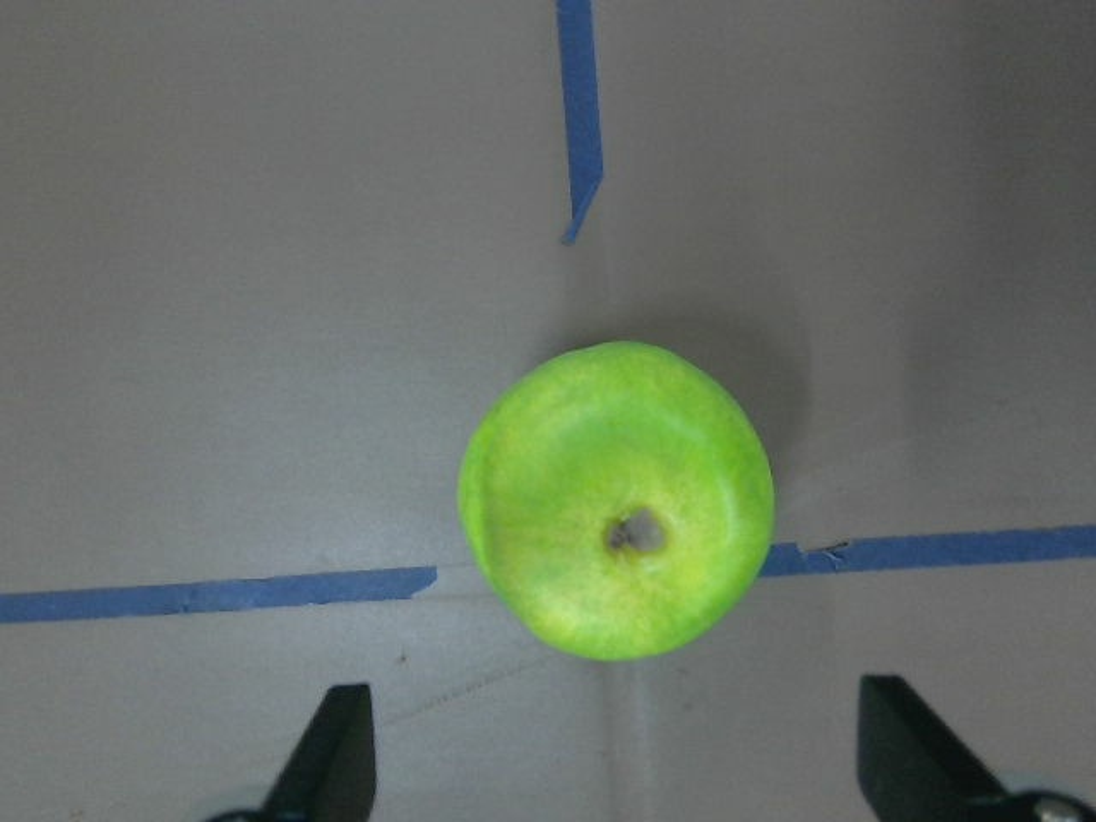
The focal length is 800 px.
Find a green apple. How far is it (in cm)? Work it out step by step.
Position in the image: (613, 492)
Edge pixels: (508, 390), (727, 610)
Size in pixels = sqrt((727 - 508)**2 + (610 - 390)**2) = 310 px
True size ~ 7.5 cm
Depth = focal length * true size / size in pixels = 800 * 7.5 / 310 = 19.4 cm
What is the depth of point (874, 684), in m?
0.139
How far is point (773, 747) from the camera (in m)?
0.243
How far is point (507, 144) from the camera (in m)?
0.227
